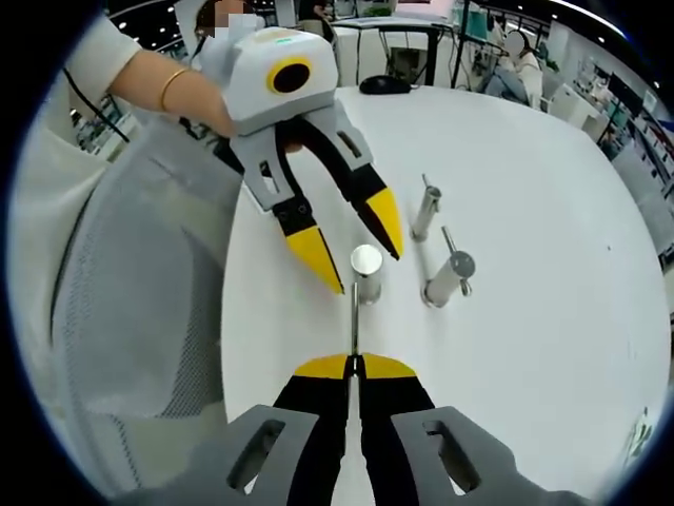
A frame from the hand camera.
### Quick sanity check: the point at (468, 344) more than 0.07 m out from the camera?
Yes.

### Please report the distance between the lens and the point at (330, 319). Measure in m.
Its depth is about 0.181 m.

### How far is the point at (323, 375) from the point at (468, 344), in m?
My estimate is 0.141 m.

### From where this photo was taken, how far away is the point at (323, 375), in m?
It's about 0.081 m away.

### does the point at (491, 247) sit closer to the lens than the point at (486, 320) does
No.

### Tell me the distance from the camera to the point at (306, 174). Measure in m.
Approximately 0.262 m.

